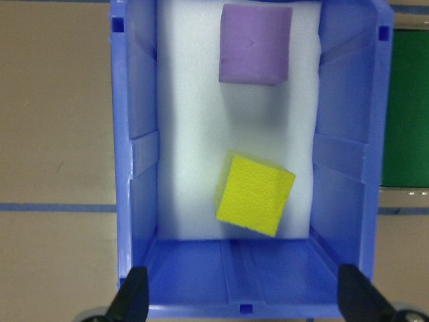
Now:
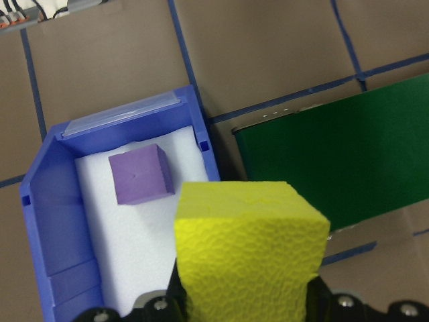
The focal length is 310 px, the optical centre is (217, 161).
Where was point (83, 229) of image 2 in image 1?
[154, 92]
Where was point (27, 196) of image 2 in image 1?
[120, 20]
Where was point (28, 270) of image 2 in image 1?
[65, 119]
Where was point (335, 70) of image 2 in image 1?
out of view
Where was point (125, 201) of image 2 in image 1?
[229, 74]
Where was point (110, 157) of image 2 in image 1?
[225, 6]
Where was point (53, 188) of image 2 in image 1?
[141, 23]
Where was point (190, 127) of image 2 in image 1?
[318, 5]
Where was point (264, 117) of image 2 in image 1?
[401, 23]
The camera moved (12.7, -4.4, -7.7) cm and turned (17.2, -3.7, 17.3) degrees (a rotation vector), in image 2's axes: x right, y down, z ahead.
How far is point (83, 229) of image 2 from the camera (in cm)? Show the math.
Same point in image 1: (154, 92)
Lens distortion: small
Without the rotation = (154, 92) rotated by (-17.2, 3.7, -17.3) degrees = (172, 203)
Parallax in x = 172 - 83 = 89 px
Pixels from centre = 172 - 217 = -45 px
Depth = (focal length × move right - pixels from centre × move ahead) / parallax = (310 × 12.7 - (-45) × (-7.7)) / 89 = (3937 - 346.5) / 89 = 3590.5 / 89 = 40.3 cm
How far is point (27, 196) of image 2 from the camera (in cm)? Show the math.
Same point in image 1: (120, 20)
Lens distortion: small
Without the rotation = (120, 20) rotated by (-17.2, 3.7, -17.3) degrees = (127, 150)
Parallax in x = 127 - 27 = 100 px
Pixels from centre = 127 - 217 = -90 px
Depth = (focal length × move right - pixels from centre × move ahead) / parallax = (310 × 12.7 - (-90) × (-7.7)) / 100 = (3937 - 693) / 100 = 3244 / 100 = 32.4 cm
